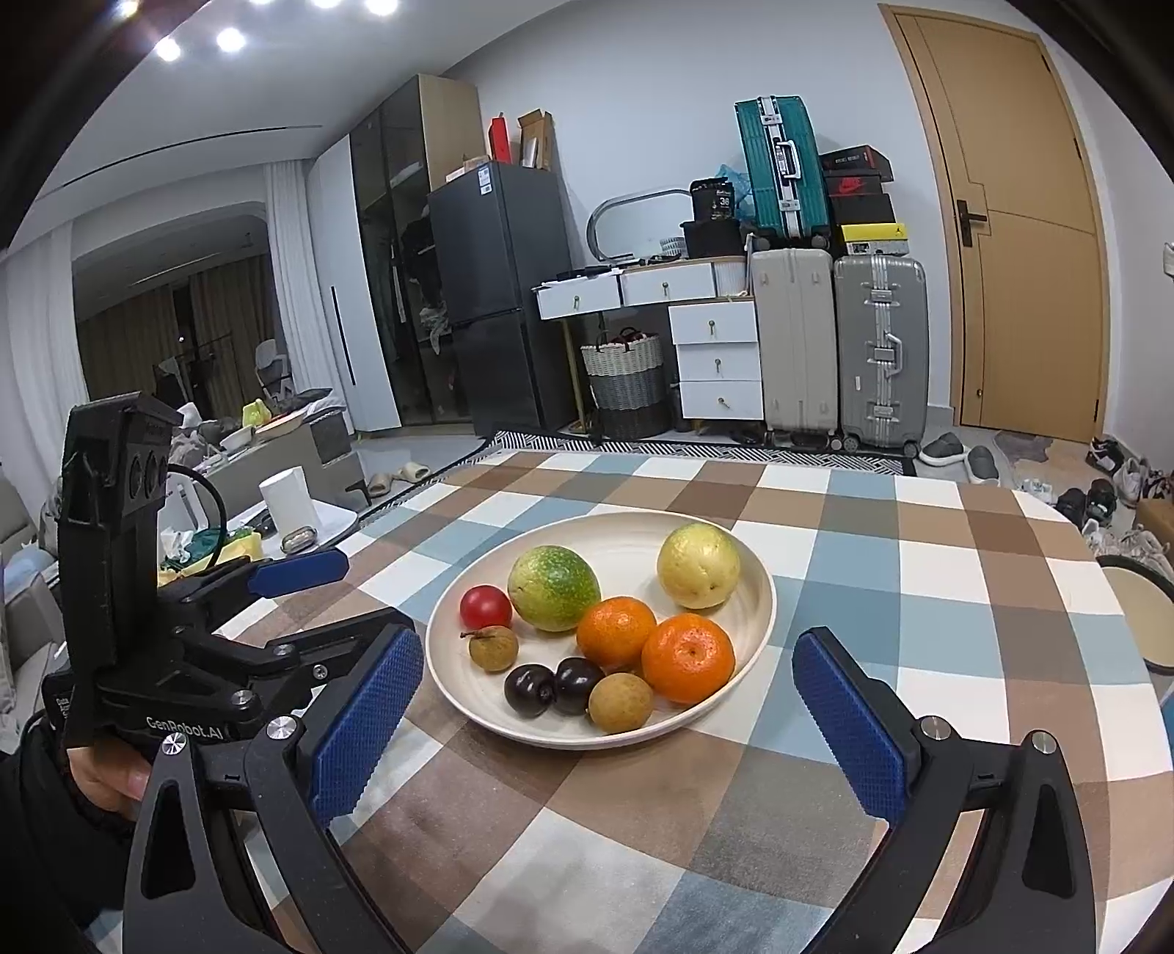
How wide does the orange at (687,660) measure? Report lengths in millimeters.
roughly 42 mm
The plate at (621,544) vs the dark plum at (527,684), which is nearer the lens?
the dark plum
